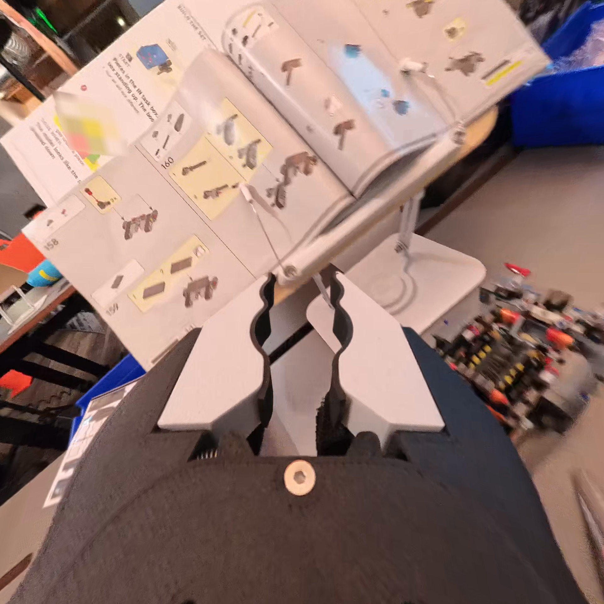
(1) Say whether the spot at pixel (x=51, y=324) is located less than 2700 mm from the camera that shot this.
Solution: Yes
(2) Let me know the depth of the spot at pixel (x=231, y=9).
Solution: Looks like 25 cm.
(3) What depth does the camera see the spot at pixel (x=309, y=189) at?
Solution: 22 cm or so.
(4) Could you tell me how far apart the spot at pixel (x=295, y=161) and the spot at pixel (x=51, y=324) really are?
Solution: 190 cm
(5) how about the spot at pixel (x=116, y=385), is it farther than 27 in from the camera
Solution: No
